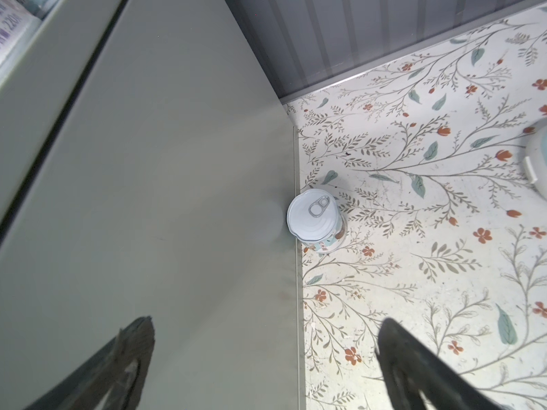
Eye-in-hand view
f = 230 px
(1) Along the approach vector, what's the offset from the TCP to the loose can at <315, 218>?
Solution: 21.4 cm or so.
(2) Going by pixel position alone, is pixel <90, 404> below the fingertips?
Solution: Yes.
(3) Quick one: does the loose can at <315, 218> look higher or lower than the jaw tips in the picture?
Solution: The loose can at <315, 218> is higher in the picture.
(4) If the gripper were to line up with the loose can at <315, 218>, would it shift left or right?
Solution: Right, that's it.
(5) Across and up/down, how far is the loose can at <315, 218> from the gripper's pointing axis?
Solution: You'd move 7.3 cm to the right and 7.8 cm down.
